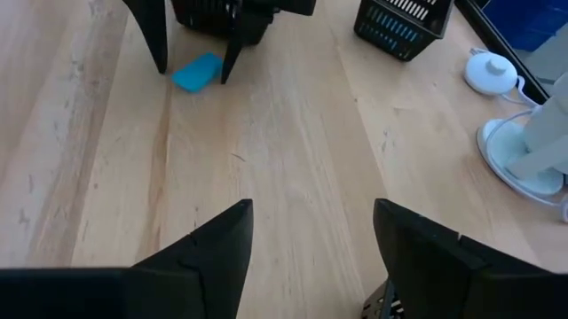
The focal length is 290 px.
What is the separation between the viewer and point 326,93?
0.31 m

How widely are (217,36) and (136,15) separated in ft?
0.33

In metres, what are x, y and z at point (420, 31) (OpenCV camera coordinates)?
(0.161, -0.154, 0.342)

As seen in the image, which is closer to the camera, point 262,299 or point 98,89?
point 262,299

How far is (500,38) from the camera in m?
0.47

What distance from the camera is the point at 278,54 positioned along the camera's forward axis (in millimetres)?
323

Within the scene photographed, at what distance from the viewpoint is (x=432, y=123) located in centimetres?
33.4

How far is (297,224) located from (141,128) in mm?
144

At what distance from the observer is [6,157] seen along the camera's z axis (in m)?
0.19

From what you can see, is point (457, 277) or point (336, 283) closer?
point (457, 277)

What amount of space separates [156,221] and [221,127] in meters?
0.09

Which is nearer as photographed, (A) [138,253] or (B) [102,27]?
(A) [138,253]

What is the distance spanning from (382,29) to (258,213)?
0.29m

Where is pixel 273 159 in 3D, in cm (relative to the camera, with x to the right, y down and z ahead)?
(-1.1, 0.0, 24.6)

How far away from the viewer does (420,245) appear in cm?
7.5

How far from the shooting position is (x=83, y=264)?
0.17 meters

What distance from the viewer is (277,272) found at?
0.648 feet

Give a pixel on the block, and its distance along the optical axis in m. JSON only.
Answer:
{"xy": [197, 71], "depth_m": 0.270}
